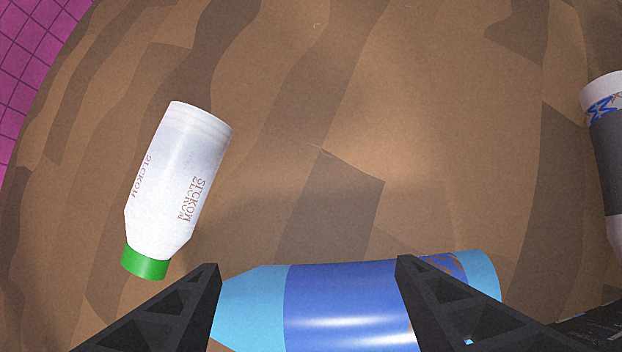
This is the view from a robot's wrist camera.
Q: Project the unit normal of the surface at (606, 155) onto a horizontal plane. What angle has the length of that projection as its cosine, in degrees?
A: 4
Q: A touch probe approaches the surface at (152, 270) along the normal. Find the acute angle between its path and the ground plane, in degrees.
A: 31
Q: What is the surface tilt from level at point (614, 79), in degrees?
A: 41
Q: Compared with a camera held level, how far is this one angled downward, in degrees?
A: 76
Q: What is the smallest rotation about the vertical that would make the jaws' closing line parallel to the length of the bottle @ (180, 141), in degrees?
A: 66
